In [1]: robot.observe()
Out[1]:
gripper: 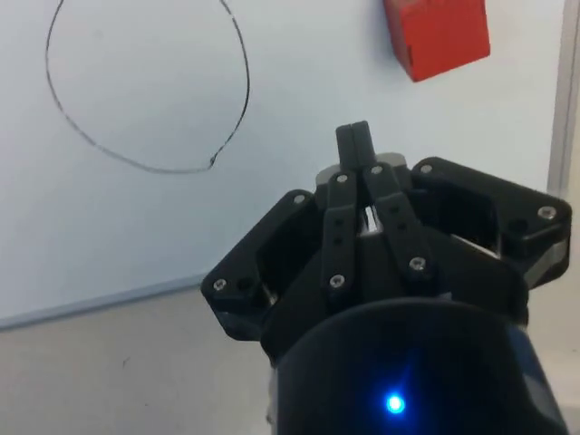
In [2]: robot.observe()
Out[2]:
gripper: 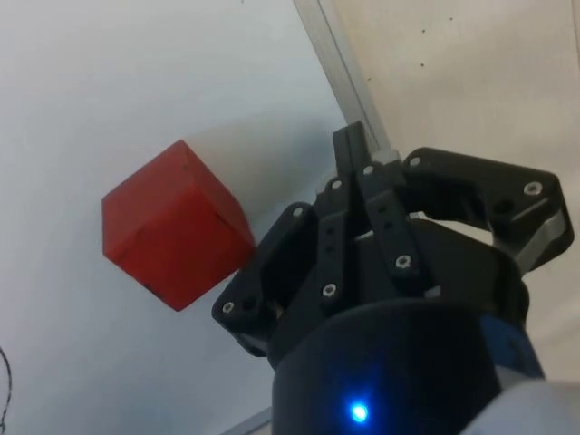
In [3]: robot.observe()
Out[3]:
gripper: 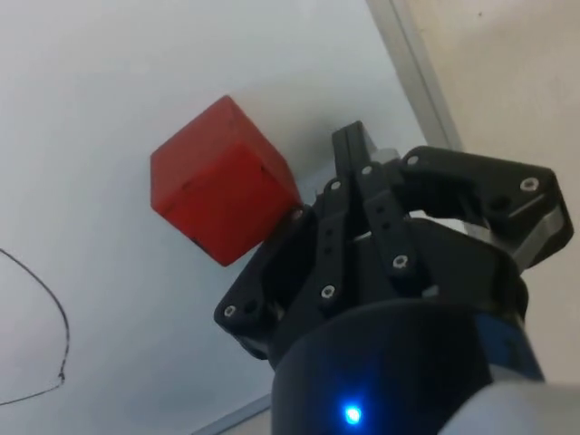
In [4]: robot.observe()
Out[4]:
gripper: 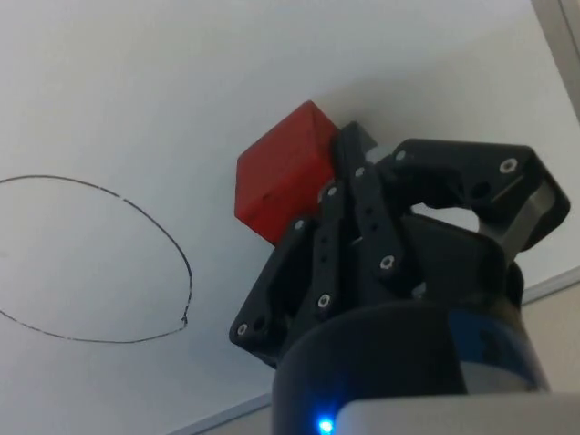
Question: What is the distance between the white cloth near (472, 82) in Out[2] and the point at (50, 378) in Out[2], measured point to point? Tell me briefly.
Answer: Around 29.3 cm, point to point.

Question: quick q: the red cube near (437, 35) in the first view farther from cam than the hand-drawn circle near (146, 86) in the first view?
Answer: no

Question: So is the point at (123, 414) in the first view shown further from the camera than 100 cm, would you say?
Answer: no

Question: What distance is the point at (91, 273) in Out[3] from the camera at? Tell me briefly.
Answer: Looks like 30.8 cm.

